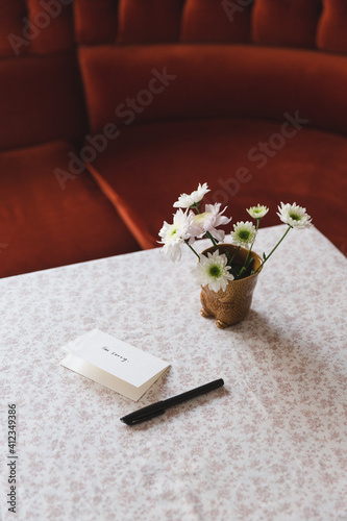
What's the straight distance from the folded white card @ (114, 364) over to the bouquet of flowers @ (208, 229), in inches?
7.7
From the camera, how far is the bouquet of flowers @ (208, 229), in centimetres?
95.3
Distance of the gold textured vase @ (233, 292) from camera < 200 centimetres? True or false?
True.
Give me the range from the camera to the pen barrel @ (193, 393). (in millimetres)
939
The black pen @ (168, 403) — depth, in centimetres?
92.7
